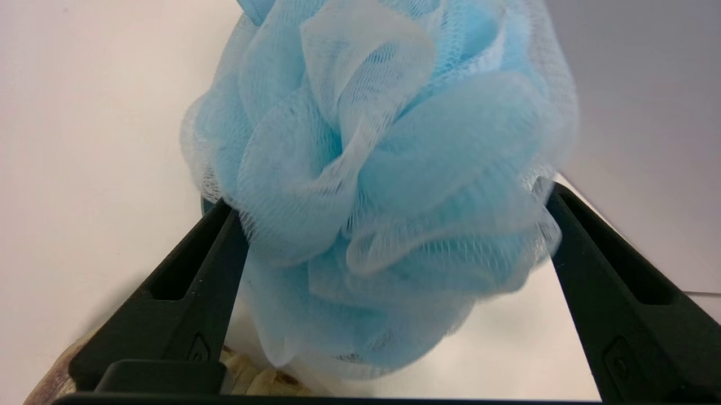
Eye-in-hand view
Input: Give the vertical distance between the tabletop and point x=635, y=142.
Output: 0.0 cm.
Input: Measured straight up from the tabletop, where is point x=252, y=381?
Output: 2.3 cm.
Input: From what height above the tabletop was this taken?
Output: 19.7 cm.
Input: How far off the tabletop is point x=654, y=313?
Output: 13.8 cm.
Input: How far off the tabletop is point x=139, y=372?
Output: 13.1 cm.
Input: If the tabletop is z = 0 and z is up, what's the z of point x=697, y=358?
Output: 14.5 cm.
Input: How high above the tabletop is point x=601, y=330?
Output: 12.6 cm.
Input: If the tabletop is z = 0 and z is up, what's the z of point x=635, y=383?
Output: 13.5 cm.
